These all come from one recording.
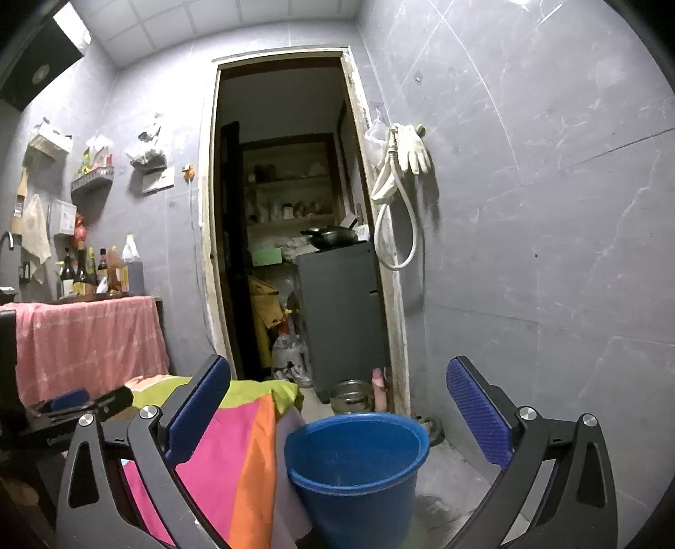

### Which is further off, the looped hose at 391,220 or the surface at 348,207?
The surface at 348,207

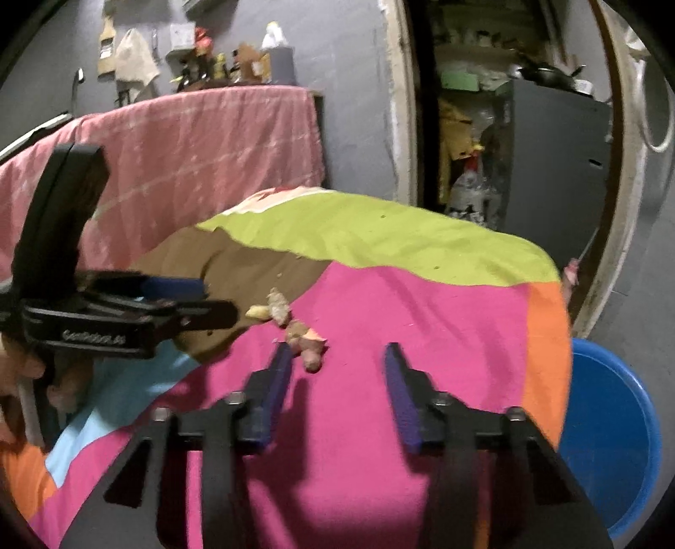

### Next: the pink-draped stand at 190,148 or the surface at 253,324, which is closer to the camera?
The surface at 253,324

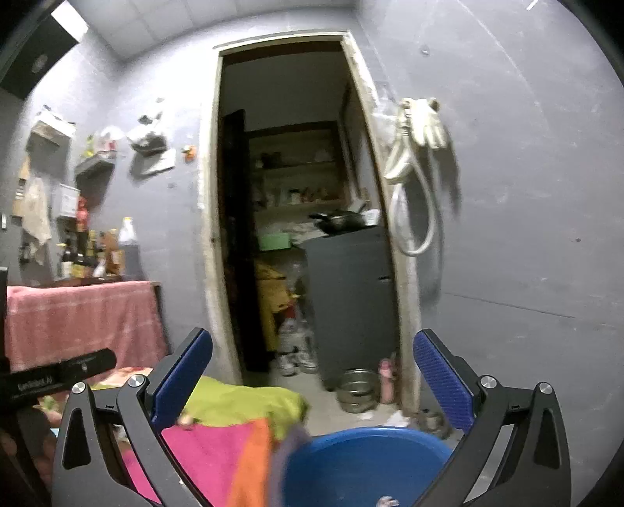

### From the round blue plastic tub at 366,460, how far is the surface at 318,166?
216 cm

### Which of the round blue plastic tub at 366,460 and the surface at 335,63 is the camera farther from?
The surface at 335,63

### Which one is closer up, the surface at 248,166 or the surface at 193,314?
The surface at 193,314

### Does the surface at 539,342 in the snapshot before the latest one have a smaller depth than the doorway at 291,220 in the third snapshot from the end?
Yep

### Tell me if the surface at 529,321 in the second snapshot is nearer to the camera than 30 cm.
Yep

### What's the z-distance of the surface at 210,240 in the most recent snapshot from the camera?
82 cm

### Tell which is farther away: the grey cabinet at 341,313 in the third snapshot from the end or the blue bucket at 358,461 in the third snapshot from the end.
The grey cabinet

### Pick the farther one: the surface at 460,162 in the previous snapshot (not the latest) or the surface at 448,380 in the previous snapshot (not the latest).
The surface at 460,162 in the previous snapshot (not the latest)

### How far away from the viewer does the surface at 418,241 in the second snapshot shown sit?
24 cm

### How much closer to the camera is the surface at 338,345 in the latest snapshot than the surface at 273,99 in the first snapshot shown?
39 cm

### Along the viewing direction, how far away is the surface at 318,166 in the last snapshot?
210 cm

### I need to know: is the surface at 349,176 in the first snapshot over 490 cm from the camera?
Nope

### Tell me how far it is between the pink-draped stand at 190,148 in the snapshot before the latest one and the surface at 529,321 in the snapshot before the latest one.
49 cm

